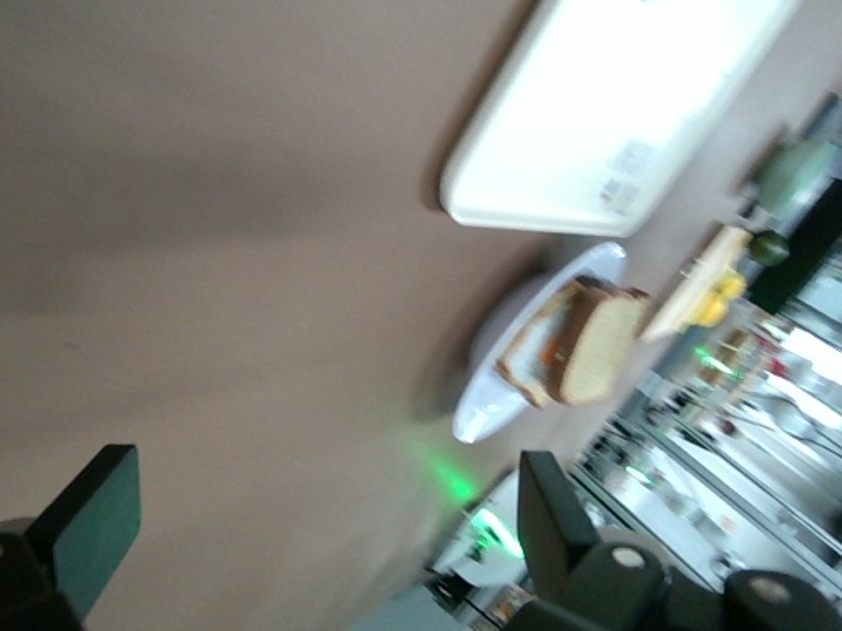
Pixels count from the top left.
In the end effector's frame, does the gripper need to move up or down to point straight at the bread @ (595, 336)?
down
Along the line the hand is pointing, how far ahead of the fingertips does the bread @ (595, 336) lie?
38.7 cm
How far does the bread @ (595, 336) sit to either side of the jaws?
right: 20.3 cm
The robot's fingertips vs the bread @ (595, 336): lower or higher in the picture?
lower
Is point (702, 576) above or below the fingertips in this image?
below
